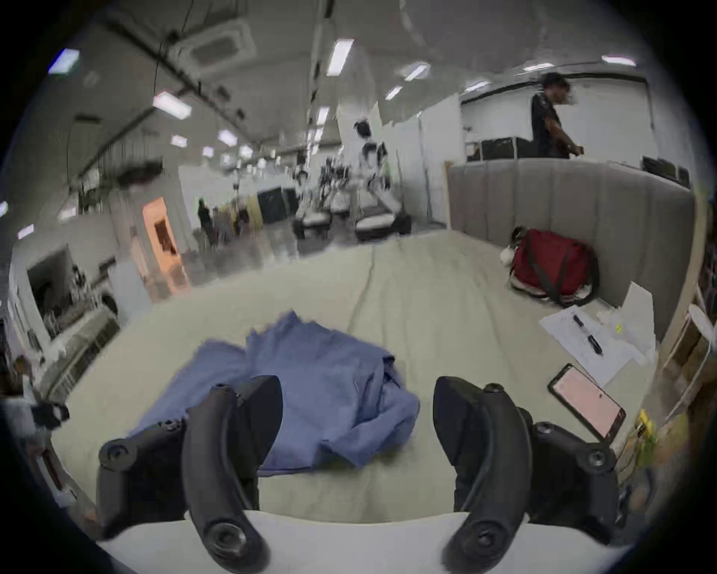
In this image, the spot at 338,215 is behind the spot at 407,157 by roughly 140 centimetres.
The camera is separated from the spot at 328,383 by 29 centimetres.
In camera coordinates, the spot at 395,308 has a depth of 50 centimetres.
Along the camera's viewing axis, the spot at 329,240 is 327 centimetres out.
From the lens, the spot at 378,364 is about 31 centimetres away.
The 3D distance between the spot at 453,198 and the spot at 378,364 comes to 99 centimetres.
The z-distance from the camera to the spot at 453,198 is 97 centimetres.
